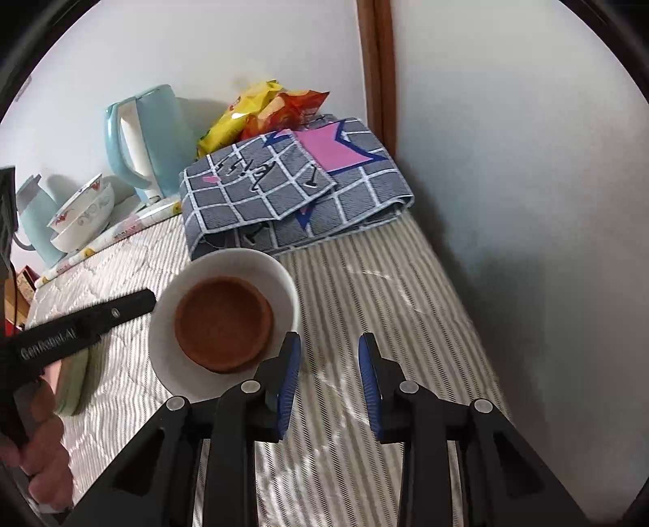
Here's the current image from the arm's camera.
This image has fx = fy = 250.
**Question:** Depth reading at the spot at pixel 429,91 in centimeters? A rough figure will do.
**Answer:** Approx. 29 cm.

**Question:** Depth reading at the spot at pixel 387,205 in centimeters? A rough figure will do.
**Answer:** Approx. 25 cm.

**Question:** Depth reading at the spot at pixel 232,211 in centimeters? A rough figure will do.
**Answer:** Approx. 24 cm.

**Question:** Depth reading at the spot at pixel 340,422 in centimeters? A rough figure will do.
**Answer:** Approx. 16 cm.

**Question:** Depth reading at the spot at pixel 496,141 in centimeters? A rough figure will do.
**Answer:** Approx. 21 cm.

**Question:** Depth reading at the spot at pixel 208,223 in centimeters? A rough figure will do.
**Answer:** Approx. 22 cm.

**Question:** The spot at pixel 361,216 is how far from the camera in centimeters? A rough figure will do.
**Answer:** Approx. 25 cm.

